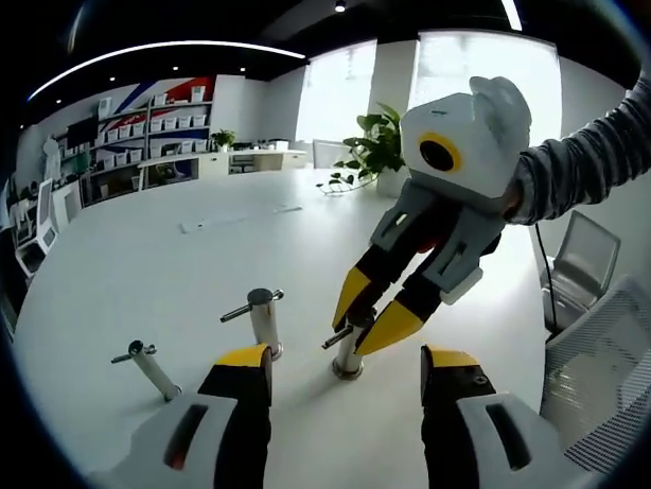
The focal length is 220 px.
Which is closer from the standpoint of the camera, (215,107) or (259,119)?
(215,107)

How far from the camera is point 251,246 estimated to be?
1.164ft

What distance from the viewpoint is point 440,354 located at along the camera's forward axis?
8.7 cm

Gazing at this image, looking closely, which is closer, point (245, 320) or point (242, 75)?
point (245, 320)

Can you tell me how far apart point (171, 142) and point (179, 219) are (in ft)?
16.107

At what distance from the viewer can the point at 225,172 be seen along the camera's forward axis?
261.3 cm

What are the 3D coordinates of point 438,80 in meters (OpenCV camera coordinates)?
(1.287, -1.972, 1.880)

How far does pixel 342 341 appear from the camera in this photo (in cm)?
15.0

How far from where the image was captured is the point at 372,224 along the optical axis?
20.08 inches

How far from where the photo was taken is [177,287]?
23.8cm

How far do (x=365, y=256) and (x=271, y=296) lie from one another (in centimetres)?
7.4

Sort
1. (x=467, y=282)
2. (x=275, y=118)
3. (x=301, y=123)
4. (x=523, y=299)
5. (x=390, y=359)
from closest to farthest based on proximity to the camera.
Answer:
(x=467, y=282) < (x=390, y=359) < (x=523, y=299) < (x=301, y=123) < (x=275, y=118)

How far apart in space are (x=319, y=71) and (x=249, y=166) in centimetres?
227.4

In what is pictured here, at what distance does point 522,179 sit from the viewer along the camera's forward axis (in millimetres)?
114

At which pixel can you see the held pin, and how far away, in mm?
(347,356), 153 mm

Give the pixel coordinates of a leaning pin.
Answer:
(151, 370)

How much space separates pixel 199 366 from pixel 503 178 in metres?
0.257

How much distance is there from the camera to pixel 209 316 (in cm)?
20.7

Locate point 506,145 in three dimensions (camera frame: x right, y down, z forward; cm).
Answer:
(9.4, -5.4, 8.2)
